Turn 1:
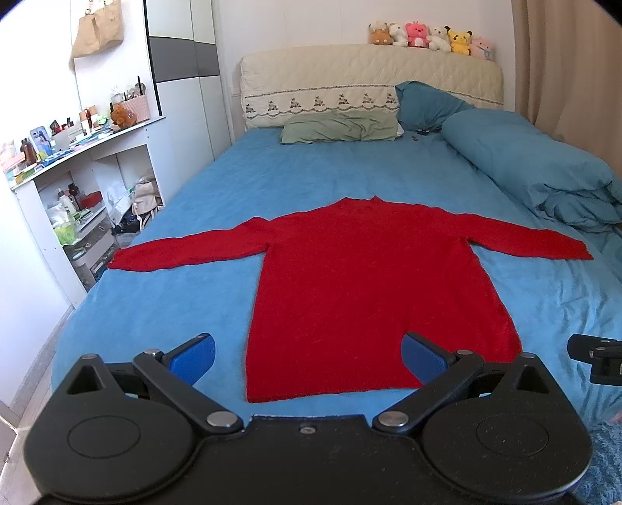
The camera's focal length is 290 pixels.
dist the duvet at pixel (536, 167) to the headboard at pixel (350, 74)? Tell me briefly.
It comes to 1.333m.
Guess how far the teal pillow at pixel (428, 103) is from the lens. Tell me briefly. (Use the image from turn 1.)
It's roughly 1.404m from the lens.
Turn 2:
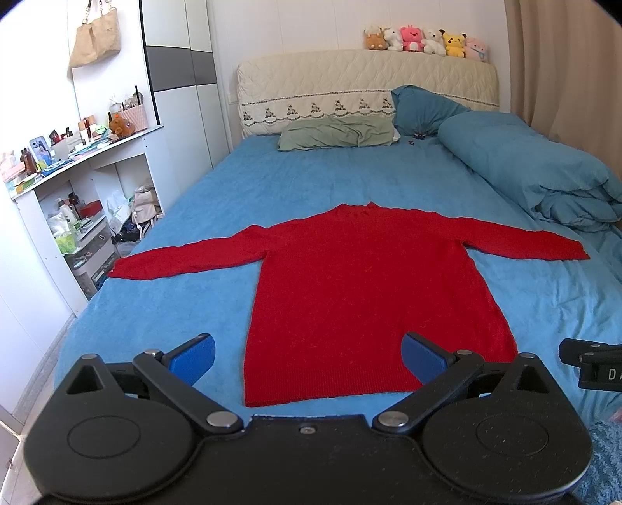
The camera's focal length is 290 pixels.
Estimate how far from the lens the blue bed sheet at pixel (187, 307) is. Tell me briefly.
It's roughly 0.517m from the lens.
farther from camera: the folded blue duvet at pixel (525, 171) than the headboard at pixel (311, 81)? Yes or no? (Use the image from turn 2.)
no
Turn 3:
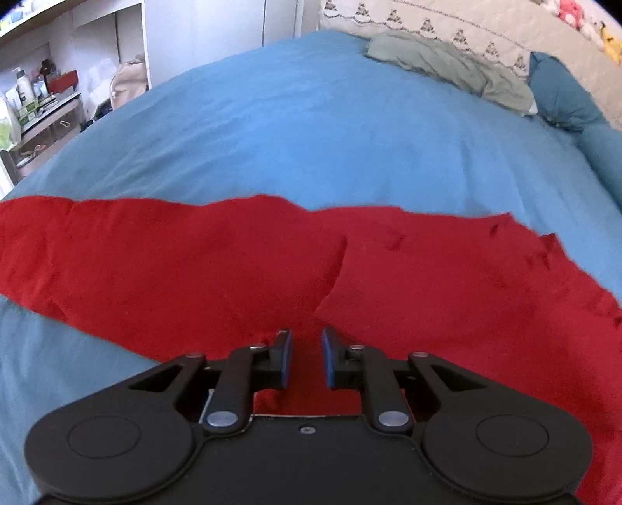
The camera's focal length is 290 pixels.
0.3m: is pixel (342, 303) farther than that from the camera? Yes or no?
no
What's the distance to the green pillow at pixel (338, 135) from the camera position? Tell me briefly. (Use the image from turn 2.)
About 1.372m from the camera.
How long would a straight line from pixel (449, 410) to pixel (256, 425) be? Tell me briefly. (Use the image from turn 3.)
About 0.048m.
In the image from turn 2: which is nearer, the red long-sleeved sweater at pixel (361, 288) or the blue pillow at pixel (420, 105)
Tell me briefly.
The red long-sleeved sweater sits closer.
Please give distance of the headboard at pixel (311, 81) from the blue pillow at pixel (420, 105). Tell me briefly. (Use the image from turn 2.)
Around 0.692m.
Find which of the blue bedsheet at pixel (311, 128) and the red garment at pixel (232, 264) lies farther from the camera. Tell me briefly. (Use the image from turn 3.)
The blue bedsheet is further away.
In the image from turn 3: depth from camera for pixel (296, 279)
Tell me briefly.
Close to 0.203m.
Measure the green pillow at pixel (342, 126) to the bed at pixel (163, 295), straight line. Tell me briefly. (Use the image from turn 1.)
About 1.230m apart.
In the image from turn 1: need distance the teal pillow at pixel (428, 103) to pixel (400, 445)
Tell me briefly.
Close to 1.826m.
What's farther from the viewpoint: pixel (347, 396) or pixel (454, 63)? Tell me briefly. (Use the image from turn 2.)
Pixel (454, 63) is further away.
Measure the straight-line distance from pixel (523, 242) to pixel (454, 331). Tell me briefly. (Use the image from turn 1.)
Somewhere around 0.373m.
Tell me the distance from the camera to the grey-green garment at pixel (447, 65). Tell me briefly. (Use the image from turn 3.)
0.697m from the camera.
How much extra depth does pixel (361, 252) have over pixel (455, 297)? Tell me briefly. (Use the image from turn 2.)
0.138m, approximately.
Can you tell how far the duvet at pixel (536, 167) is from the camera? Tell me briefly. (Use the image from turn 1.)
Roughly 0.621m from the viewpoint.
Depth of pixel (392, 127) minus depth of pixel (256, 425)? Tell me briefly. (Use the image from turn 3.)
0.340m behind.
